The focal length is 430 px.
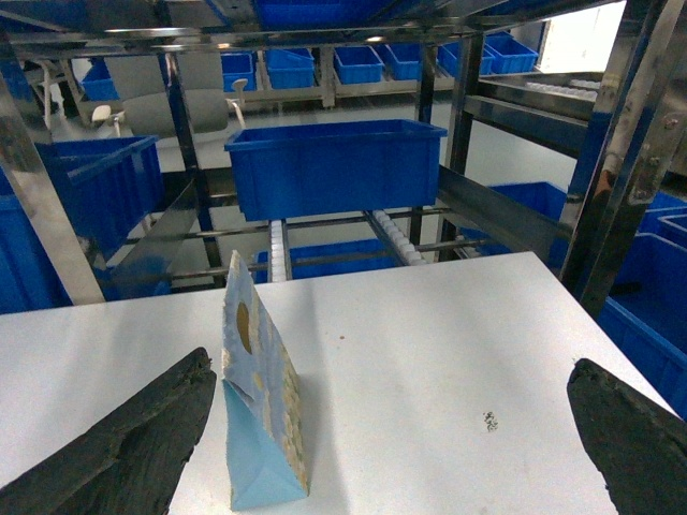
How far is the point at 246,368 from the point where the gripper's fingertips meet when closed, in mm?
167

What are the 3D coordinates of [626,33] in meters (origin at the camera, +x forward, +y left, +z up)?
(0.469, -0.311, 0.262)

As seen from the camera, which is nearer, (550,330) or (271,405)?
(271,405)

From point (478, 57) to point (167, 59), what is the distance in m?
0.77

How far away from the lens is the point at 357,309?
1.626 ft

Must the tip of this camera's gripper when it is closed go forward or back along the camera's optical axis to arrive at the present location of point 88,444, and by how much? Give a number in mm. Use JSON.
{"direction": "back", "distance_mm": 33}

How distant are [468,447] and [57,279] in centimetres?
56.1

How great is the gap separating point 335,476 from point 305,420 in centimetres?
5.9

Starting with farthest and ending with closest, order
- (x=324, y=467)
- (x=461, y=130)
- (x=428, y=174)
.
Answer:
(x=461, y=130), (x=428, y=174), (x=324, y=467)

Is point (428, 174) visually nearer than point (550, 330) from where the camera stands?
No

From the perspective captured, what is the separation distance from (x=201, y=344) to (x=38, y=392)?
156 mm

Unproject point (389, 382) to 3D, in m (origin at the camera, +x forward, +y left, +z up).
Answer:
(0.408, -0.040, -0.110)

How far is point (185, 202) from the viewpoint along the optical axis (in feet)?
3.47

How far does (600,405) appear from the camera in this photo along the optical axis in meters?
0.09

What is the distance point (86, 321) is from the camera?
49.0 centimetres

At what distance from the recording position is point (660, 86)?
484 mm

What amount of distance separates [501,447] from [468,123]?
102.3 cm

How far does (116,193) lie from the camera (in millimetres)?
831

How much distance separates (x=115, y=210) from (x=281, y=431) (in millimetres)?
708

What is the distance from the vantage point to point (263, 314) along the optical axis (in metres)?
0.35

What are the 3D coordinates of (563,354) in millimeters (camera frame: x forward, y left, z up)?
(433, -220, -89)

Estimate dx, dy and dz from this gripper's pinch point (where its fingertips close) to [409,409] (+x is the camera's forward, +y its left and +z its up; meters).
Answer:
(0.281, -0.047, -0.104)

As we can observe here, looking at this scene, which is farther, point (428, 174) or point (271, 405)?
point (428, 174)

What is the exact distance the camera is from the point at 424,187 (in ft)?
3.23

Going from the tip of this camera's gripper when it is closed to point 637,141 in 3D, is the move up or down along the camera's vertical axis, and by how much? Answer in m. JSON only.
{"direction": "up", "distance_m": 0.182}

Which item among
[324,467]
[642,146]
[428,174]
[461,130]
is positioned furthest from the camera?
[461,130]

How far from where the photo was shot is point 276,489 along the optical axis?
0.977ft
